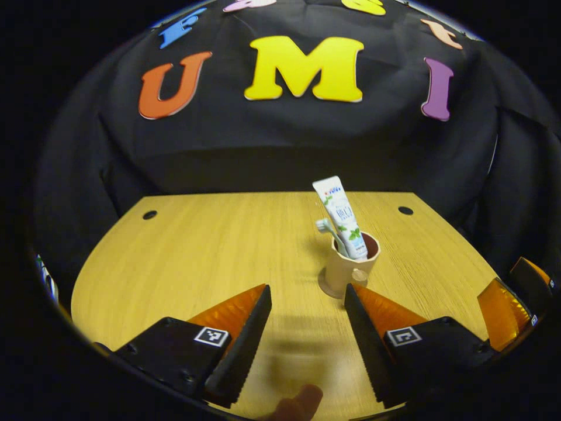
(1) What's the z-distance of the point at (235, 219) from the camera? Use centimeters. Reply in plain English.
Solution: From the lens, the point at (235, 219) is about 48.7 cm away.
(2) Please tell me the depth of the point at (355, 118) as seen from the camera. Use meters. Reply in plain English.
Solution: The point at (355, 118) lies at roughly 0.478 m from the camera.
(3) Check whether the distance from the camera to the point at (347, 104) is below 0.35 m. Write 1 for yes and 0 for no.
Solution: 0
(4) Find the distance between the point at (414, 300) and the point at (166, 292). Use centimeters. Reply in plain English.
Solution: The point at (414, 300) and the point at (166, 292) sit about 46.9 cm from each other.
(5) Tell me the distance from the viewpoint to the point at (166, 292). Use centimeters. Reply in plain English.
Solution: The distance from the camera to the point at (166, 292) is 27.5 cm.
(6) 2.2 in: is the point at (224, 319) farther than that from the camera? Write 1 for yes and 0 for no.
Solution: 1
